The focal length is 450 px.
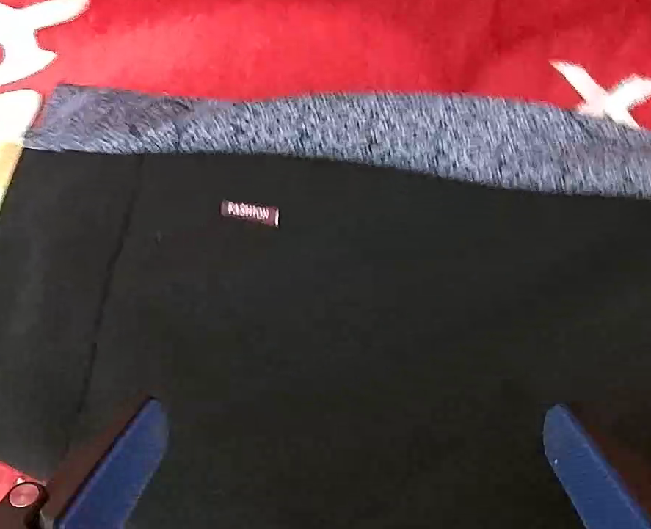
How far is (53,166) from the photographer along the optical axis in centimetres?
18.0

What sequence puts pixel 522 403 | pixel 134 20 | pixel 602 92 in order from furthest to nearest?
pixel 134 20
pixel 602 92
pixel 522 403

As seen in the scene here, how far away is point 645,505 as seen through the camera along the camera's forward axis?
58 mm

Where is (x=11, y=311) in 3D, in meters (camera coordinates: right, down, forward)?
(-0.147, 0.021, 0.173)

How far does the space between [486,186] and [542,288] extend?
40mm

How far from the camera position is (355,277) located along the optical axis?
151mm

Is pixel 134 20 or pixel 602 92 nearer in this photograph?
pixel 602 92

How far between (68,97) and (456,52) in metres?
0.195

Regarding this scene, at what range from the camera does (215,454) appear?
141 millimetres

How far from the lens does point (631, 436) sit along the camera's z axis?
11.1cm

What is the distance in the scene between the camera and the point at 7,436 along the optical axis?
155 mm

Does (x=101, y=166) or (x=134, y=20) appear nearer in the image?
(x=101, y=166)

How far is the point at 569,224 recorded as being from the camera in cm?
13.8

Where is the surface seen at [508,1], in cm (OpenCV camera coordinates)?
(8.5, -12.5, 17.5)

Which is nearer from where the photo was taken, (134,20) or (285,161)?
(285,161)

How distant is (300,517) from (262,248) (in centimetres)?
9.2

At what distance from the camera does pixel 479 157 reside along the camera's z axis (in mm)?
145

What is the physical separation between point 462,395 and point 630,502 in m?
0.072

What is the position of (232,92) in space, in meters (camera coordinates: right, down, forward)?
(-0.046, -0.084, 0.208)

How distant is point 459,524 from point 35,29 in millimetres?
406

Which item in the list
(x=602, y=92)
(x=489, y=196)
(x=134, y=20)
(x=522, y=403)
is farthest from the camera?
(x=134, y=20)

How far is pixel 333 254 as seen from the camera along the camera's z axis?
153 mm

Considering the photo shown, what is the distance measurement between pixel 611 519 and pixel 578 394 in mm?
61
